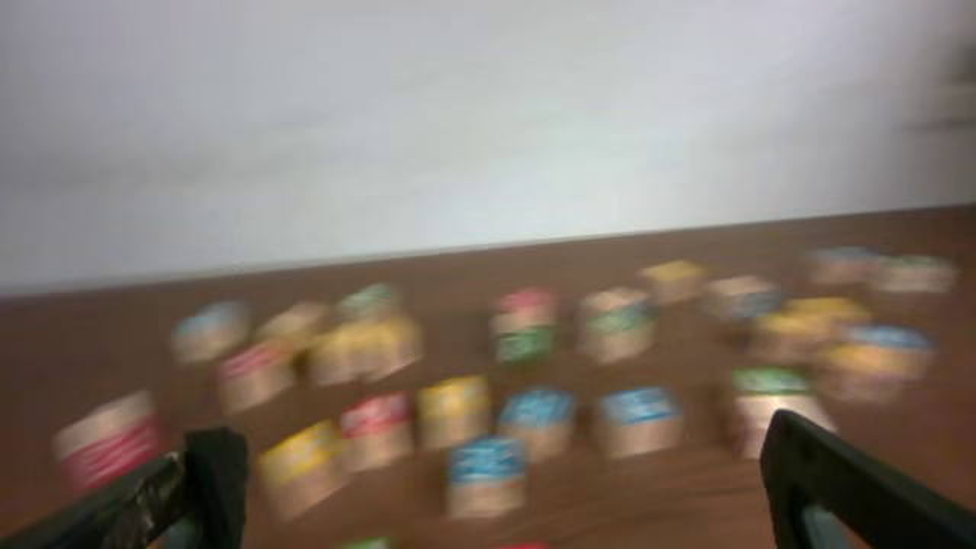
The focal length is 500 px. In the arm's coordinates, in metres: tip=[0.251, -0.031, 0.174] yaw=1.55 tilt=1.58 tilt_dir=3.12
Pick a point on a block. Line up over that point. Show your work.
Block: pixel (485, 490)
Going straight down, the gripper lands: below the picture
Error right in the picture ≈ -0.001 m
Error up in the picture ≈ 0.132 m
Picture right, in the arm's axes = (cos(yaw), sin(yaw)) = (cos(1.55), sin(1.55)) = (0.021, 1.000)
Picture up, in the arm's axes = (-sin(yaw), cos(yaw)) = (-1.000, 0.021)
Move = error right × picture right + error up × picture up = -0.001 × (0.021, 1.000) + 0.132 × (-1.000, 0.021) = (-0.132, 0.002) m
Target = tip + move = (0.251, -0.031) + (-0.132, 0.002) = (0.119, -0.029) m
Distance to move = √((-0.132)² + 0.002²) = 0.132 m
Lined up to begin with (within 0.02 m)? 0.132 ≥ 0.02, so no
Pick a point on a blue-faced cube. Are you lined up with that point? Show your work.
Blue-faced cube: pixel (537, 414)
Going straight down, the gripper lands: below the picture
Error right in the picture ≈ 0.034 m
Error up in the picture ≈ 0.186 m
Picture right, in the arm's axes = (cos(yaw), sin(yaw)) = (cos(1.55), sin(1.55)) = (0.021, 1.000)
Picture up, in the arm's axes = (-sin(yaw), cos(yaw)) = (-1.000, 0.021)
Move = error right × picture right + error up × picture up = 0.034 × (0.021, 1.000) + 0.186 × (-1.000, 0.021) = (-0.185, 0.038) m
Target = tip + move = (0.251, -0.031) + (-0.185, 0.038) = (0.066, 0.007) m
Distance to move = √((-0.185)² + 0.038²) = 0.189 m
Lined up (within 0.02 m)? 0.189 ≥ 0.02, so no
